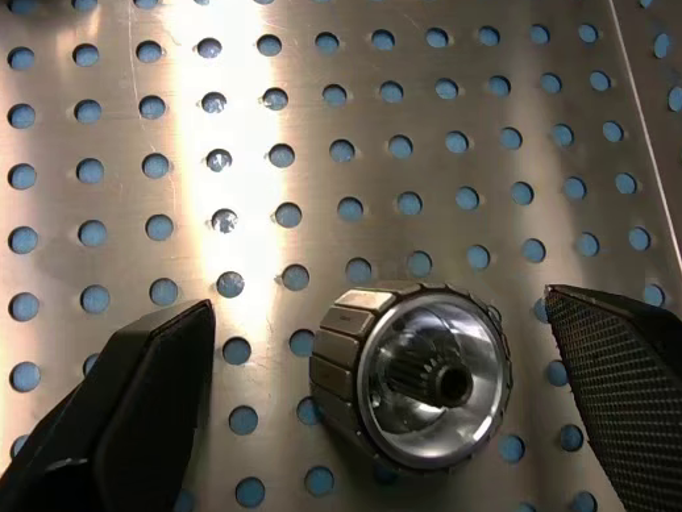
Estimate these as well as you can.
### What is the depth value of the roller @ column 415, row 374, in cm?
8.9 centimetres.

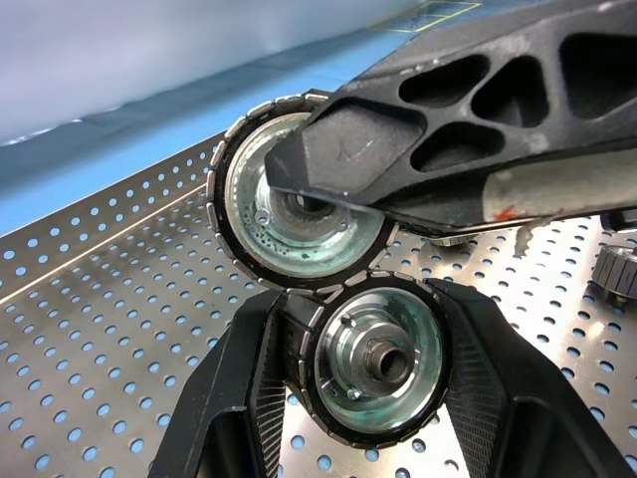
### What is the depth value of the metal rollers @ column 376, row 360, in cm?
7.6 centimetres.

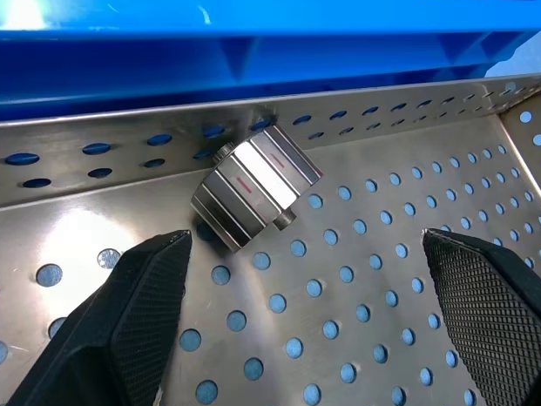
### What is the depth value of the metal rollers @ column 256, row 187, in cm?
10.6 centimetres.

